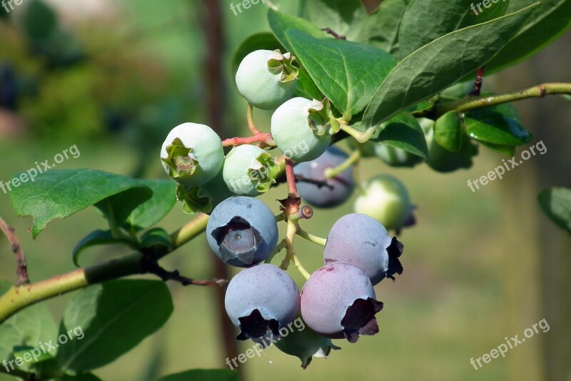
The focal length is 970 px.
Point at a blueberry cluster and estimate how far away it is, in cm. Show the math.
Location: (257, 224)
Endpoints: (238, 69), (351, 342)
Apparent size = sqrt((351 - 238)^2 + (342 - 69)^2) = 295 px
Real size: about 5.8 cm
Depth = focal length * real size / apparent size = 970 * 5.8 / 295 = 19.1 cm
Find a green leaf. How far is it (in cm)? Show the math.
Location: (66, 194)
Endpoints: (13, 205), (135, 179)
Apparent size = sqrt((135 - 13)^2 + (205 - 179)^2) = 125 px
Real size: about 2.6 cm
Depth = focal length * real size / apparent size = 970 * 2.6 / 125 = 20.2 cm
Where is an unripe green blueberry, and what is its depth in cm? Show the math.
Location: (302, 128)
Endpoints: (286, 156), (325, 99)
Apparent size = sqrt((325 - 286)^2 + (156 - 99)^2) = 69 px
Real size: about 1.4 cm
Depth = focal length * real size / apparent size = 970 * 1.4 / 69 = 19.7 cm
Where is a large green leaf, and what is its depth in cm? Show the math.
Location: (441, 65)
Endpoints: (362, 119), (534, 6)
Apparent size = sqrt((534 - 362)^2 + (119 - 6)^2) = 206 px
Real size: about 4.0 cm
Depth = focal length * real size / apparent size = 970 * 4.0 / 206 = 18.8 cm
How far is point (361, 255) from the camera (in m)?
0.187
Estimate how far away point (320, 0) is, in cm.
26.0
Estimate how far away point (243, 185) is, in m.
0.191
